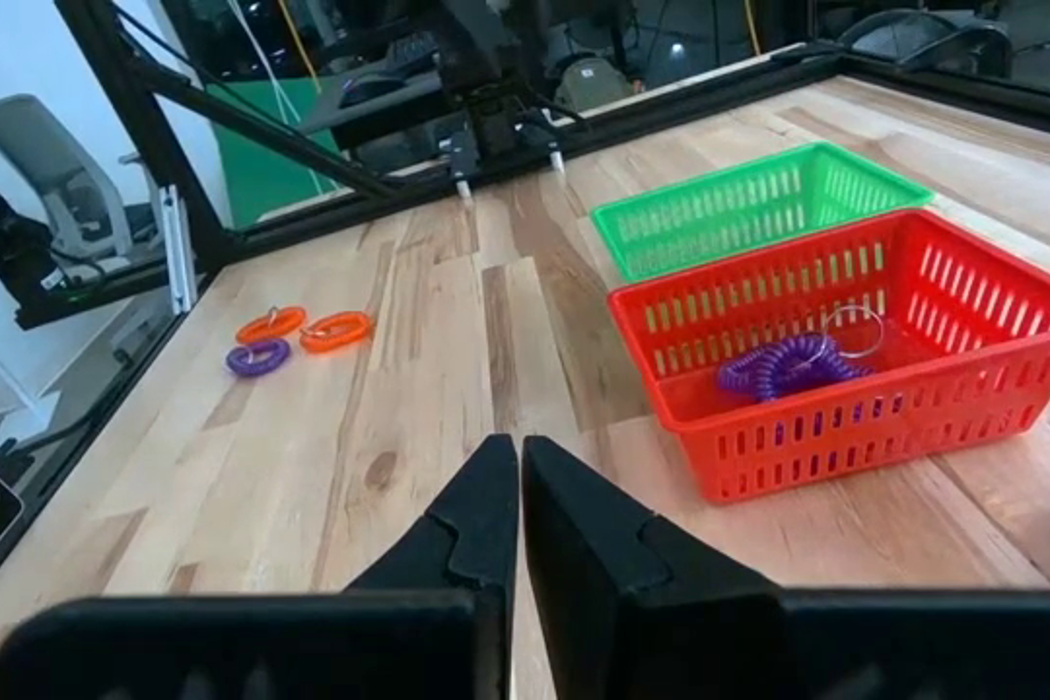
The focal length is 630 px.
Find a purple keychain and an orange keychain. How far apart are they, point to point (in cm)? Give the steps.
Purple keychain: pixel (253, 358), depth ≈ 51.8 cm
Orange keychain: pixel (284, 319), depth ≈ 55.8 cm
Offset in the image plane ≈ 3.7 cm
Depth offset = 55.8 − 51.8 = 4.0 cm
Straight-line distance = √(offset in the image plane² + depth offset²) = √(3.7² + 4.0²) = 5.4 cm
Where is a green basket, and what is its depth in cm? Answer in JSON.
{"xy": [811, 187], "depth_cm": 39.4}
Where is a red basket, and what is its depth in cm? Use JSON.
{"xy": [971, 362], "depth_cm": 22.0}
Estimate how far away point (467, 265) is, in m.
0.549
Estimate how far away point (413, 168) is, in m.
0.813
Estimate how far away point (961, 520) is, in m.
0.229
